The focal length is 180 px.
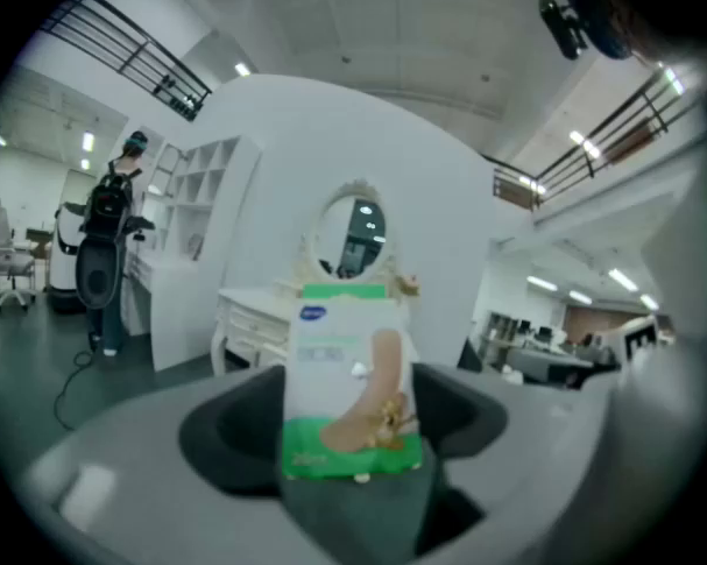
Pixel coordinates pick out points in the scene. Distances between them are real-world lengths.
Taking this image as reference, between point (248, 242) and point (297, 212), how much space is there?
466mm

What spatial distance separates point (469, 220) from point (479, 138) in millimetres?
2958

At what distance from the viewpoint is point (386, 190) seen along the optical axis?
3.464 feet

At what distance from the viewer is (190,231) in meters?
1.207

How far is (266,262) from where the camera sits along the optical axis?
119.5 centimetres

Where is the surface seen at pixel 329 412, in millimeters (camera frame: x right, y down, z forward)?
(-11, 63, 73)

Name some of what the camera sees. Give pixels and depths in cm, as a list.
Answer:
- box (351, 383): 8.1 cm

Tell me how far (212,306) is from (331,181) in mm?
1367

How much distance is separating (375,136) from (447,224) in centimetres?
83.1

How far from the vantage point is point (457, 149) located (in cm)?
98.9

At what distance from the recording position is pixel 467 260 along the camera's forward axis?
983 mm

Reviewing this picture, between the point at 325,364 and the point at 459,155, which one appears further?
the point at 459,155

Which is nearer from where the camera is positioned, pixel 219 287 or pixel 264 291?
pixel 264 291

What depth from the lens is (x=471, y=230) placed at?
38.56 inches

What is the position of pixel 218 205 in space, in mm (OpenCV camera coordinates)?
(-996, -570, 1038)

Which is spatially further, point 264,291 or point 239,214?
point 239,214

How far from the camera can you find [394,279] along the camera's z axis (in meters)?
0.945

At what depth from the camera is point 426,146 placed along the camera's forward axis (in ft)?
3.339
